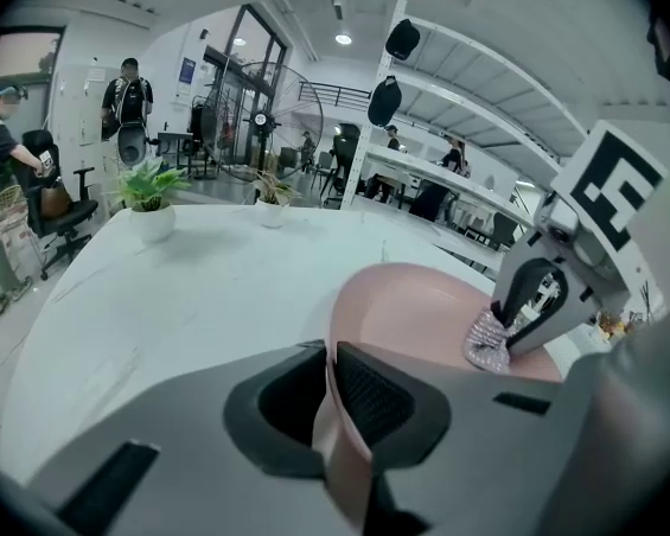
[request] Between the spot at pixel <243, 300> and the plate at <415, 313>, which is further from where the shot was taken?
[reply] the plate at <415, 313>
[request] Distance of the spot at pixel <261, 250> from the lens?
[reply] 22.4 cm
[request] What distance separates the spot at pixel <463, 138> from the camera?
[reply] 107.1 cm
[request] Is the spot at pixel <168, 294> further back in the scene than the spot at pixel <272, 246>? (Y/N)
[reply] N
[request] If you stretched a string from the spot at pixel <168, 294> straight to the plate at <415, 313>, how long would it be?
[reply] 24.0 cm
